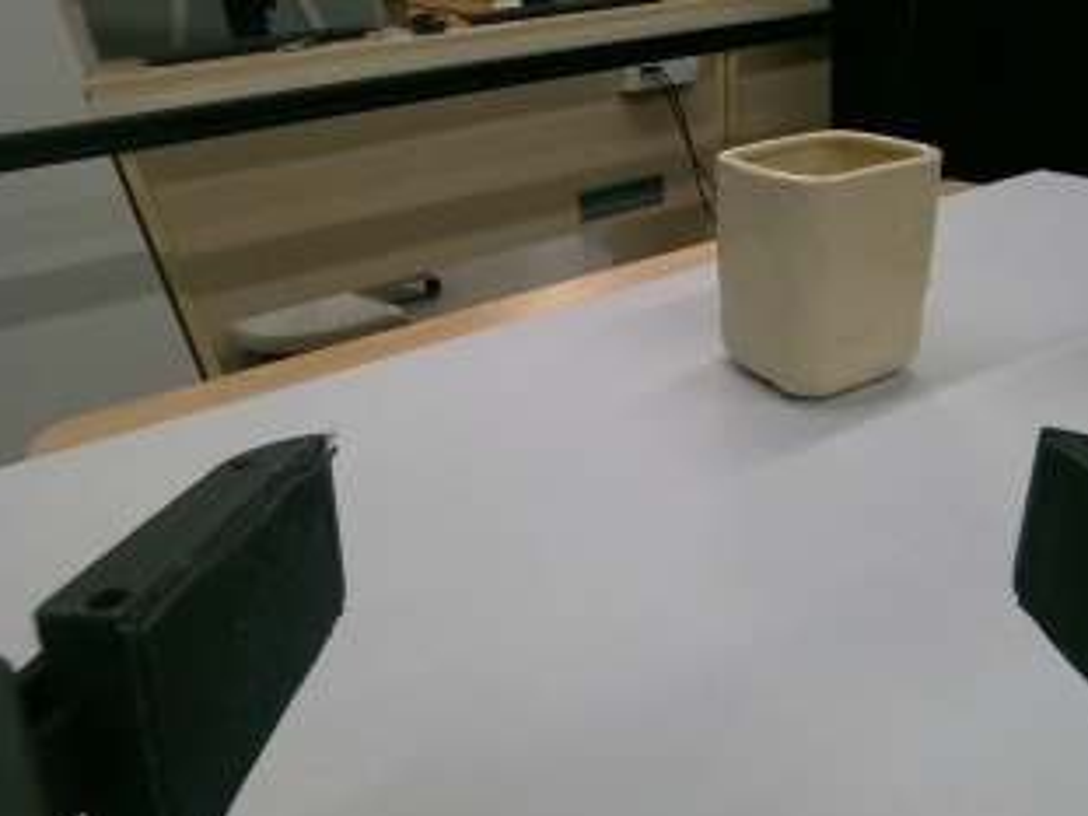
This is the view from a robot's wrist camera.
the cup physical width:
10 cm
